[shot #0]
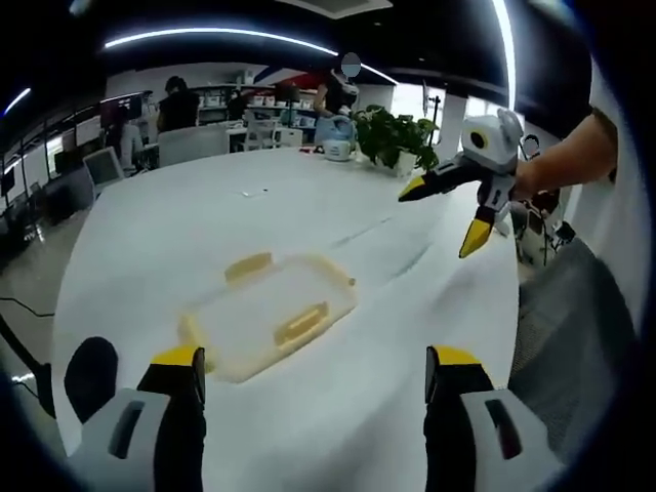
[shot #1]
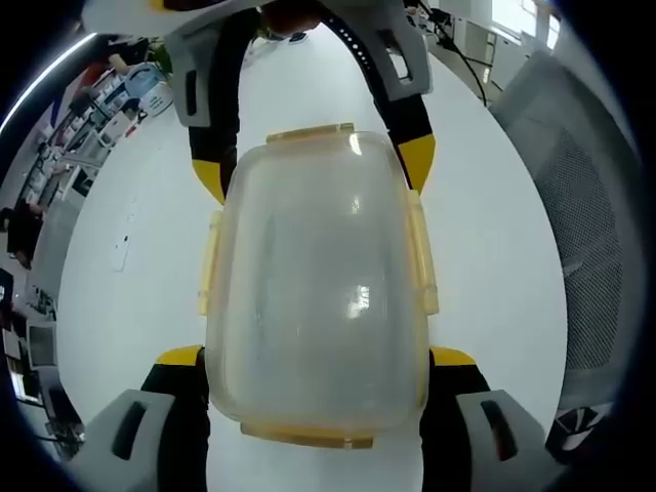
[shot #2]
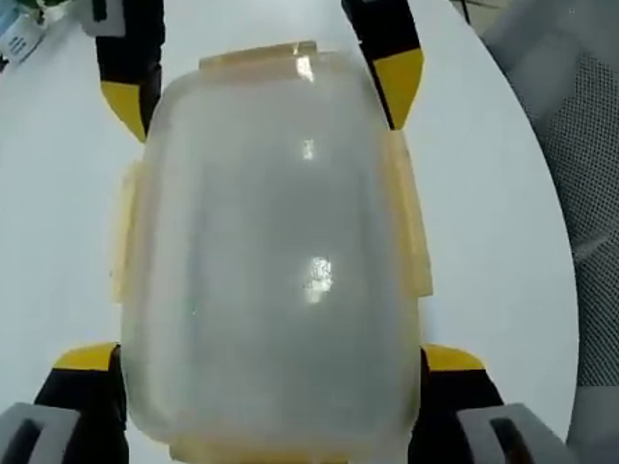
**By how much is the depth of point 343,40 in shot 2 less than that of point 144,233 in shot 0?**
8.2cm

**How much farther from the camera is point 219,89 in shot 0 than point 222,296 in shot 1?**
375.2cm

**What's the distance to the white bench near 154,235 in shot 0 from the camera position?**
approximately 30.4cm

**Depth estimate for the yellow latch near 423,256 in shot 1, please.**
approximately 9.9cm

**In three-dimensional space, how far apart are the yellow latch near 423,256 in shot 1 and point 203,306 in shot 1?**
approximately 11.5cm

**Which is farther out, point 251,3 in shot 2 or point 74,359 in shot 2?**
point 251,3 in shot 2

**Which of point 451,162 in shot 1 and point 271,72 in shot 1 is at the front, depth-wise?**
point 451,162 in shot 1

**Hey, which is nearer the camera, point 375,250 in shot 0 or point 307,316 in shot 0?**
point 307,316 in shot 0

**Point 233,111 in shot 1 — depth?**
approximately 9.8cm

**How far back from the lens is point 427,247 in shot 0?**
approximately 37.2cm

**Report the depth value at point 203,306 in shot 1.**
approximately 9.9cm

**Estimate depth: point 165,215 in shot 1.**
approximately 23.5cm

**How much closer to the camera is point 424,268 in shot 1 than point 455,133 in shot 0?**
427.3cm

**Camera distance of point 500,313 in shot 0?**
approximately 24.0cm

